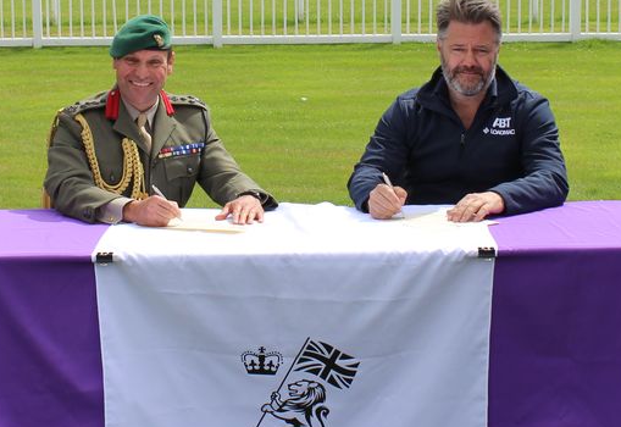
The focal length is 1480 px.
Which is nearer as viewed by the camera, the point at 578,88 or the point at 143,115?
the point at 143,115

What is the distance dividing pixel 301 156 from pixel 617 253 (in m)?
5.37

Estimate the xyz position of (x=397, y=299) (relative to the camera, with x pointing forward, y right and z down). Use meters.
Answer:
(4.22, 0.25, 0.24)

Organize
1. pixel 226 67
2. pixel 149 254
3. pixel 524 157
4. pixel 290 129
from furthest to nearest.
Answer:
pixel 226 67
pixel 290 129
pixel 524 157
pixel 149 254

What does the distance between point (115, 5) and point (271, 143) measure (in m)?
5.46

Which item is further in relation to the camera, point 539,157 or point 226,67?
point 226,67

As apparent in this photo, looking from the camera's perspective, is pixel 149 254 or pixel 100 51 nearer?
pixel 149 254

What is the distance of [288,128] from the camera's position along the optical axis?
34.1 ft

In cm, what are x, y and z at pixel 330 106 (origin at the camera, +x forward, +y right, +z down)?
(1128, 15, -81)

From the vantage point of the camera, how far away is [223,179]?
5.12 metres

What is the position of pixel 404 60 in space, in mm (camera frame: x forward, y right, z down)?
(13538, 860, -1401)

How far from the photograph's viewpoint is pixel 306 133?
10.2 metres

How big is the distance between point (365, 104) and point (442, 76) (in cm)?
632

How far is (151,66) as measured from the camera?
491 centimetres

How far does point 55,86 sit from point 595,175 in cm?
520

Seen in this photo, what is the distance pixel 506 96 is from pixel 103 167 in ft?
4.50

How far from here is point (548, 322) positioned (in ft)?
14.0

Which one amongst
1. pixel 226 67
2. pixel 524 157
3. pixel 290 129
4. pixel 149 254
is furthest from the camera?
pixel 226 67

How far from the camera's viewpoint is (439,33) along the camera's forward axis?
4951mm

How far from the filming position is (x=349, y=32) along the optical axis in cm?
1499

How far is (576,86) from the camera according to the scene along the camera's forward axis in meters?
12.1

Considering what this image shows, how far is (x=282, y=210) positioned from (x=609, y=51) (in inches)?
378

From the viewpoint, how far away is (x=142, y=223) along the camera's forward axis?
15.0ft
